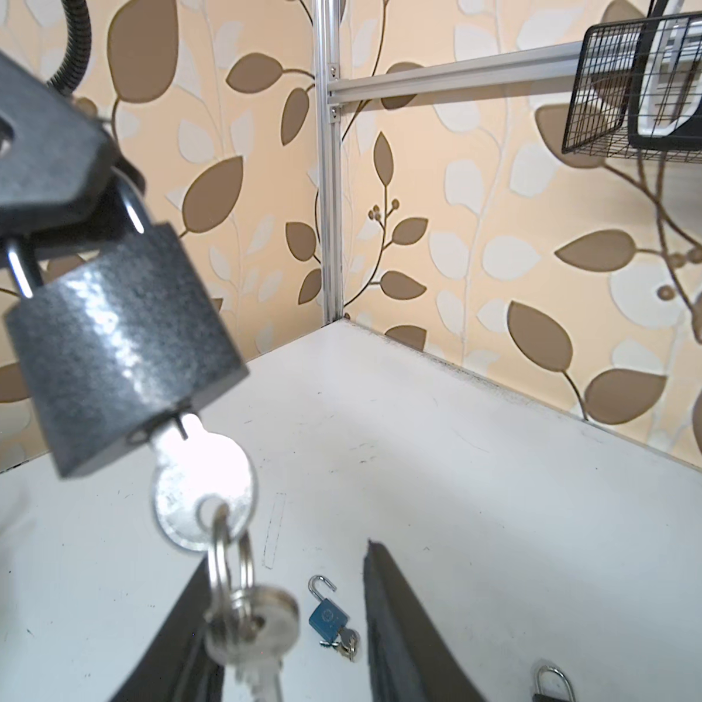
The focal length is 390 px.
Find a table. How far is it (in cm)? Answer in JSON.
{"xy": [512, 486], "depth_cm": 45.9}
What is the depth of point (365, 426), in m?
0.567
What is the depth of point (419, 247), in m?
0.708
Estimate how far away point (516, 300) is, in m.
0.600
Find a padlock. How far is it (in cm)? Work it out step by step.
Position in the image: (117, 353)
Endpoints: (21, 369), (197, 274)
Apparent size = √((197 − 21)² + (369 − 274)²) = 200 px
Physical size ≈ 3.0 cm
Distance from the camera = focal length × physical size / apparent size = 390 × 3.0 / 200 = 5.8 cm
